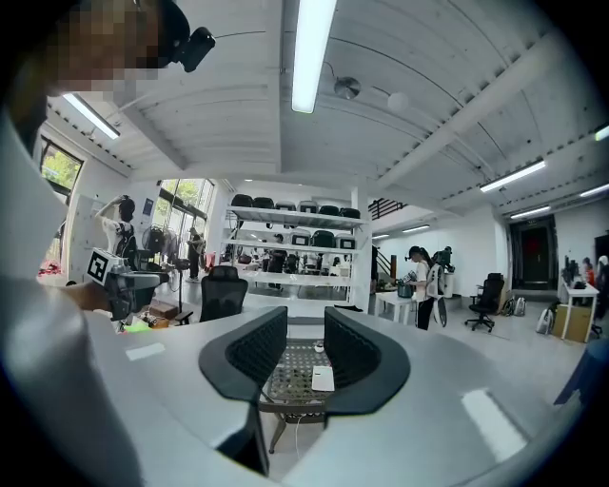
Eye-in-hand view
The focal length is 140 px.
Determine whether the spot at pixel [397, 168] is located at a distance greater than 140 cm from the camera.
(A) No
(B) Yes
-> B
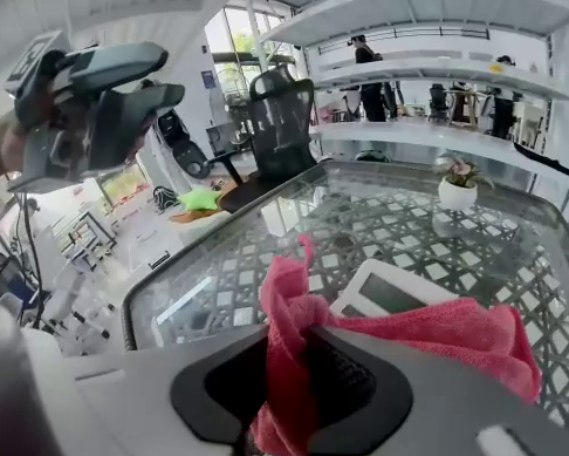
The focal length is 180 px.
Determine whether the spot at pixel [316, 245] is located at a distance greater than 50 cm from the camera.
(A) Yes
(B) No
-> B
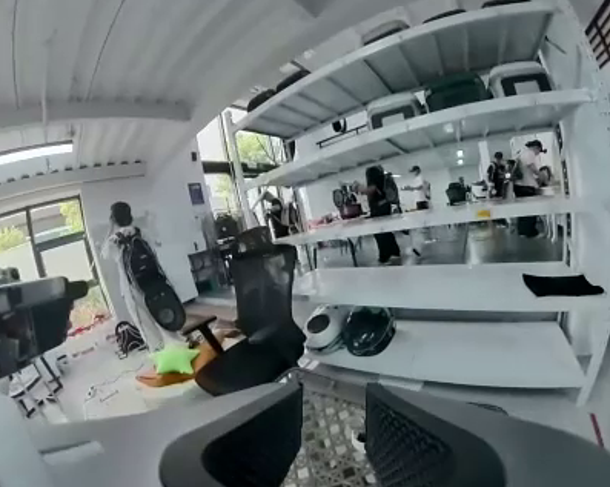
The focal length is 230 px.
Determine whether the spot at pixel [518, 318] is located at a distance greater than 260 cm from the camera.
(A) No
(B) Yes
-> A
